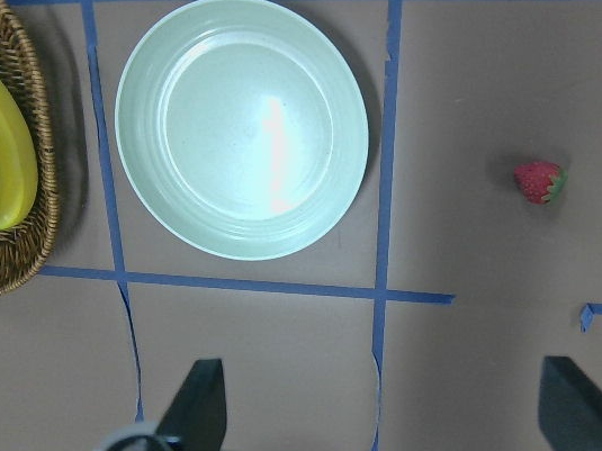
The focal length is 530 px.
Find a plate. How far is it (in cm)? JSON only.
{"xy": [242, 136], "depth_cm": 41.3}
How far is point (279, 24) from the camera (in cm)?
37.1
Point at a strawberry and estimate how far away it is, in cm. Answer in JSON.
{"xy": [540, 179], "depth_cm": 37.4}
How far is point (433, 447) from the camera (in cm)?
49.6
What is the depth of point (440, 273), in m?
0.436
